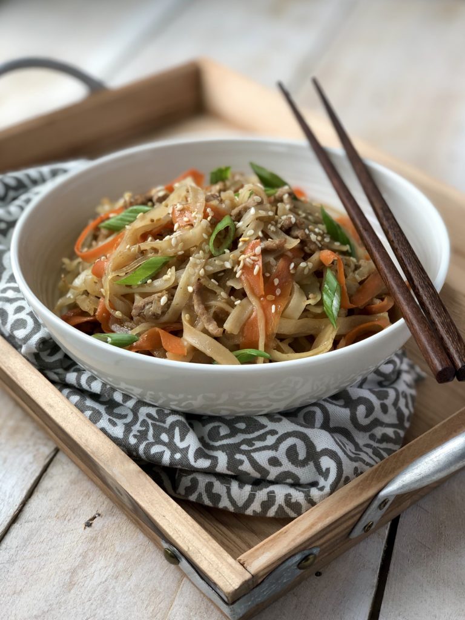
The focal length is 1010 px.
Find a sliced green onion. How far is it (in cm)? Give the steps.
Position in the image: (331, 296)
Opposite edges: (329, 269), (333, 327)
Size in the image = √((333 − 329)² + (327 − 269)²) = 58 px
Actual size ≈ 2.7 cm
Depth = focal length × actual size ÷ size in the image = 1010 × 2.7 ÷ 58 = 47.0 cm
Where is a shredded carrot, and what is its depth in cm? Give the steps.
Position in the image: (277, 293)
Opposite edges: (266, 339), (286, 255)
Size in the image = √((286 − 266)² + (339 − 255)²) = 86 px
Actual size ≈ 4.1 cm
Depth = focal length × actual size ÷ size in the image = 1010 × 4.1 ÷ 86 = 48.2 cm
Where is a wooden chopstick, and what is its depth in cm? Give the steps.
Position in the image: (382, 263)
Opposite edges: (280, 84), (451, 379)
Size in the image = √((451 − 280)² + (379 − 84)²) = 341 px
Actual size ≈ 15.4 cm
Depth = focal length × actual size ÷ size in the image = 1010 × 15.4 ÷ 341 = 45.6 cm
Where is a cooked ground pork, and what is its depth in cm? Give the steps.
Position in the image: (204, 312)
Opposite edges: (194, 285), (215, 336)
Size in the image = √((215 − 194)² + (336 − 285)²) = 55 px
Actual size ≈ 2.5 cm
Depth = focal length × actual size ÷ size in the image = 1010 × 2.5 ÷ 55 = 45.9 cm
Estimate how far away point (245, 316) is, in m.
0.468
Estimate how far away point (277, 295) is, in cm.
47.2
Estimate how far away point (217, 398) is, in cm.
45.0
